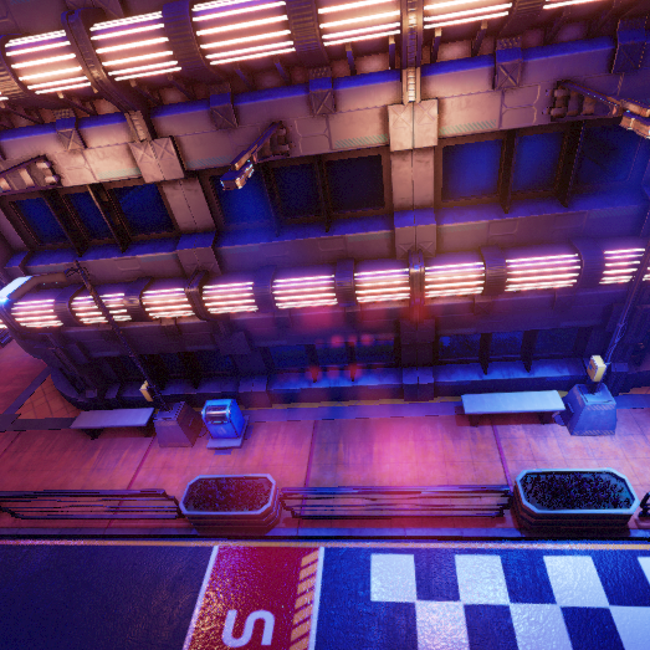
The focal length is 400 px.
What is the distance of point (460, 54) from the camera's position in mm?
6954

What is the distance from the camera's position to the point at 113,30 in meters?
6.56

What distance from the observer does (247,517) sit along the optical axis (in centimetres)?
890

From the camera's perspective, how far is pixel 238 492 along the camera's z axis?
924 cm

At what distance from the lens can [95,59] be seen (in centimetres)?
670

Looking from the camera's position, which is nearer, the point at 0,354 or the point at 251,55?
the point at 251,55

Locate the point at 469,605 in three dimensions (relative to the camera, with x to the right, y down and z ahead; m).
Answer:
(2.88, 5.60, 7.39)

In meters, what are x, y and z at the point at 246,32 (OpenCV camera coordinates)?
(-1.14, -4.31, 6.33)

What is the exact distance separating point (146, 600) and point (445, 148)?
11.7 m

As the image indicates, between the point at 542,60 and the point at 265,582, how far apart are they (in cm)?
1129

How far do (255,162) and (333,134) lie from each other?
2.43 m

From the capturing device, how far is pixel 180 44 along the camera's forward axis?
6432 millimetres

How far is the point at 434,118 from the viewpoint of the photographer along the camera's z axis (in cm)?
730

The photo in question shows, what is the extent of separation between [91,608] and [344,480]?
6295 mm

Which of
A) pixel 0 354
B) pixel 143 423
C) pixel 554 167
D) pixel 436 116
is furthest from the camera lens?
pixel 0 354

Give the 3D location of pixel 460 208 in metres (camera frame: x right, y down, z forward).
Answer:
(2.98, -2.52, 8.77)

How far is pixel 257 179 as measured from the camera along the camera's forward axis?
9.16 m

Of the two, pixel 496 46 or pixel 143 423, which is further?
pixel 143 423

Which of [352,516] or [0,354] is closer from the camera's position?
[352,516]

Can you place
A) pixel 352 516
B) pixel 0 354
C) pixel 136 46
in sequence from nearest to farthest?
pixel 136 46 < pixel 352 516 < pixel 0 354

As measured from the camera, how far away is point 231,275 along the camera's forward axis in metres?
9.70

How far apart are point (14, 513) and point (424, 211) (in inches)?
511

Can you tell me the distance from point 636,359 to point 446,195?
7164 mm
